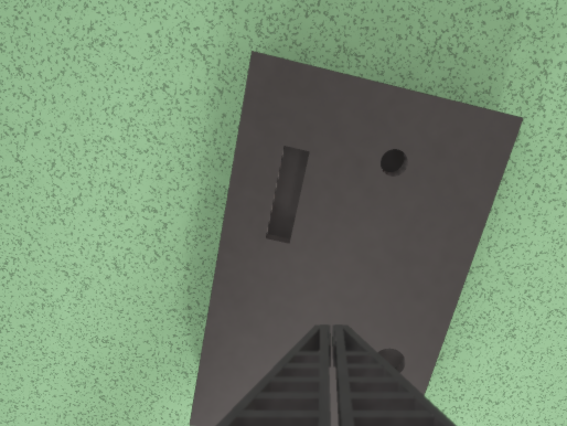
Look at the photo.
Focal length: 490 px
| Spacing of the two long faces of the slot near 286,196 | 0.5 inches |
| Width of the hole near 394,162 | 0.5 inches |
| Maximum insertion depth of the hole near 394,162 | 0.5 inches |
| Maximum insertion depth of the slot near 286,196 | 0.3 inches |
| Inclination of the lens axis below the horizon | 75 deg |
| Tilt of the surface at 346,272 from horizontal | 0 deg |
